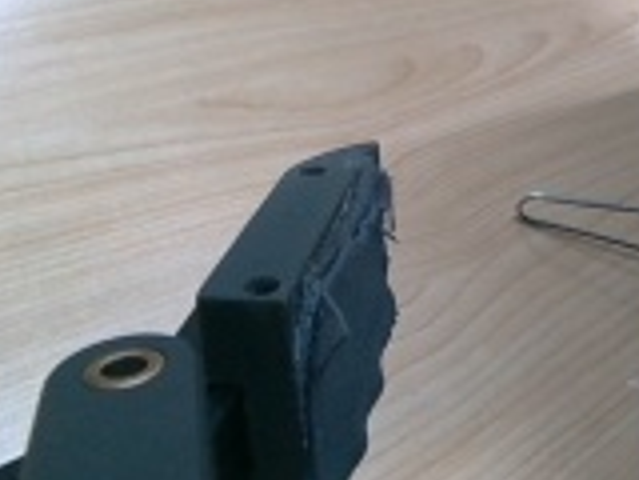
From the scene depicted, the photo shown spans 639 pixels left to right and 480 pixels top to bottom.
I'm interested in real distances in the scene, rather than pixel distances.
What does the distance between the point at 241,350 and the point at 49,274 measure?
0.194 metres

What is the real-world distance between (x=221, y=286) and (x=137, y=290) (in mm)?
191

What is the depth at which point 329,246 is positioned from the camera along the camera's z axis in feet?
0.283

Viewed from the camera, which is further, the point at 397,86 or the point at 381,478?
the point at 397,86

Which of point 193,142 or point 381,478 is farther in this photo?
point 193,142

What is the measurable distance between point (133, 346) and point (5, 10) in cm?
26.4

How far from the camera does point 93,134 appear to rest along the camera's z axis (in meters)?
0.293

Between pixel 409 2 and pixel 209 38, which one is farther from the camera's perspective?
pixel 409 2

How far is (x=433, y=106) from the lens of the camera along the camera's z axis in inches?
13.99

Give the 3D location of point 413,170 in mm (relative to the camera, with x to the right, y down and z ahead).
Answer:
(36, -27, 330)

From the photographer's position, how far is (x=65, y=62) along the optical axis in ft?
1.004

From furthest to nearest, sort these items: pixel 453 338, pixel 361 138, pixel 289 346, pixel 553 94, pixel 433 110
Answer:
pixel 553 94 > pixel 433 110 > pixel 361 138 > pixel 453 338 > pixel 289 346

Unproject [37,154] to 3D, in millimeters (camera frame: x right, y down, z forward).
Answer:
(-82, -26, 282)

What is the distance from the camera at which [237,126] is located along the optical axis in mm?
314

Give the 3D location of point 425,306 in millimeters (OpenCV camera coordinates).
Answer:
(36, 22, 294)

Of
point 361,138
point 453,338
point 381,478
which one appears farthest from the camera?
point 361,138

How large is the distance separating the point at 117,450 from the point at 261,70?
0.920ft

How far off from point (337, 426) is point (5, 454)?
0.164 m

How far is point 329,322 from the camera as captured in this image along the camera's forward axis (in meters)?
0.083

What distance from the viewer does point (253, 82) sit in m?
0.330

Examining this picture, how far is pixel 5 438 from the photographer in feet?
0.758

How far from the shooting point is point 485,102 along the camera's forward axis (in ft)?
1.208
